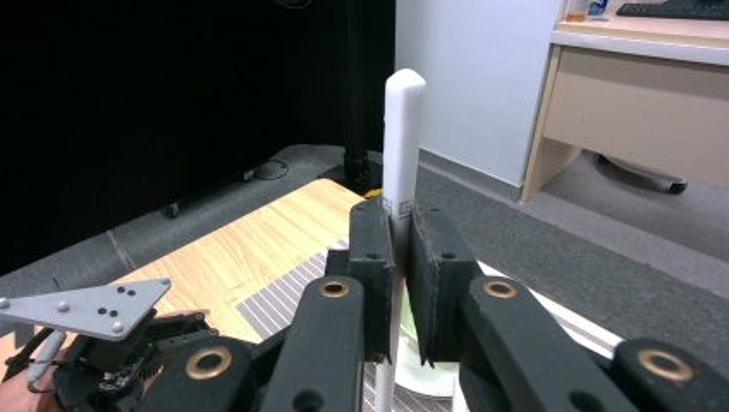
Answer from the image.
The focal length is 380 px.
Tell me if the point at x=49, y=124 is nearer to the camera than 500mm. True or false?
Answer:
false
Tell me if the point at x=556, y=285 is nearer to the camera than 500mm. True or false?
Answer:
false
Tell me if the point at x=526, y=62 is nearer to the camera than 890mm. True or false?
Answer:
false
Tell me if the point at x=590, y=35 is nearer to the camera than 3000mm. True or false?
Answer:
true
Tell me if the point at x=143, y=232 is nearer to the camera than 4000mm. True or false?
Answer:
true
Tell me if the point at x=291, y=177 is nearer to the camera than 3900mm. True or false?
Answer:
true
